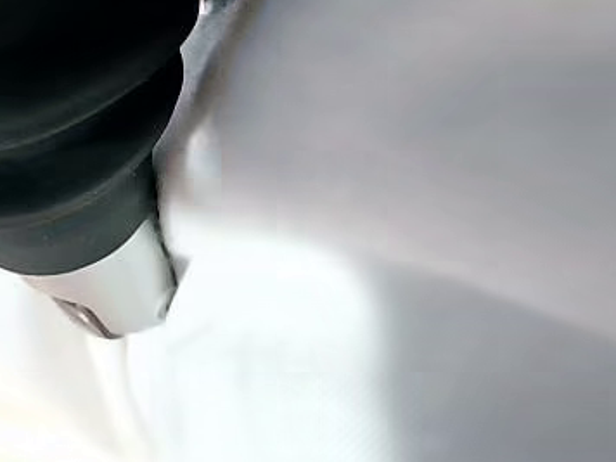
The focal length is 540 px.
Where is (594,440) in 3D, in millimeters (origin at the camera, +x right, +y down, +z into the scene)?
(38, 28, 77)

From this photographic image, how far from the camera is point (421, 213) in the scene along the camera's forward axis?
0.079 m

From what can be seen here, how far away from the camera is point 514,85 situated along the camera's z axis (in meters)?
0.068

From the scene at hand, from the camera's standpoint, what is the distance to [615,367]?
7.4cm

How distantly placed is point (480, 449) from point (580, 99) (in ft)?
0.167

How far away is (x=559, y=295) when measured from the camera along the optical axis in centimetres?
7.3

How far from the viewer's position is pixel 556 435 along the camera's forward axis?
7.8cm

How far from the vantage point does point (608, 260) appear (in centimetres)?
7.0

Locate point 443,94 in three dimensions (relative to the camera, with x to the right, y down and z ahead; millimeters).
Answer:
(16, -16, 70)

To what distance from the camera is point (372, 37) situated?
0.071 m

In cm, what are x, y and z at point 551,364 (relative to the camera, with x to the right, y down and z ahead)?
(3.2, 1.8, 7.6)

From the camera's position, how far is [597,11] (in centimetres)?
6.8

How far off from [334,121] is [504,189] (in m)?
0.024

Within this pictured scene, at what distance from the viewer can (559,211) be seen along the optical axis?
0.230 ft
